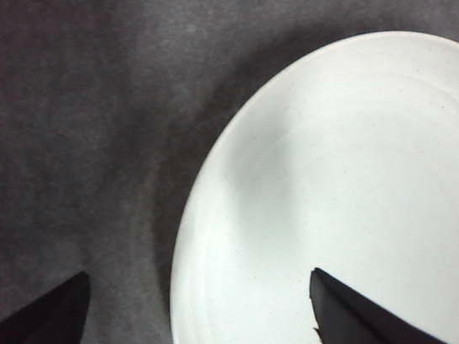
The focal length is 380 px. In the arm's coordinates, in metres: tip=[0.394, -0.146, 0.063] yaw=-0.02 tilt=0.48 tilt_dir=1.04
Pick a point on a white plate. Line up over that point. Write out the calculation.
White plate: at (334, 174)
Going straight down, the gripper lands at: (192, 272)
Error right in the image ~ 0.069 m
Error up in the image ~ 0.039 m
Image right, in the arm's axes = (cos(yaw), sin(yaw)) = (cos(-0.02), sin(-0.02)) = (1.000, -0.020)
Image up, in the arm's axes = (-sin(yaw), cos(yaw)) = (0.020, 1.000)
Move = error right * image right + error up * image up = 0.069 * (1.000, -0.020) + 0.039 * (0.020, 1.000) = (0.070, 0.038) m
Target = tip + move = (0.394, -0.146) + (0.070, 0.038) = (0.464, -0.108) m
Distance to move = sqrt(0.070**2 + 0.038**2) = 0.080 m
Lined up already (within 0.02 m)? 0.080 >= 0.02, so no
